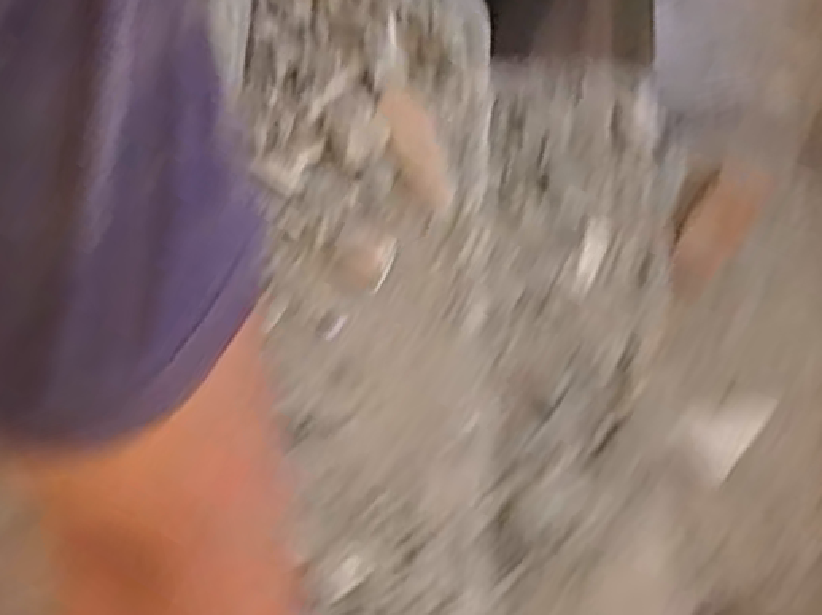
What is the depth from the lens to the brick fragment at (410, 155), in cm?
100.1
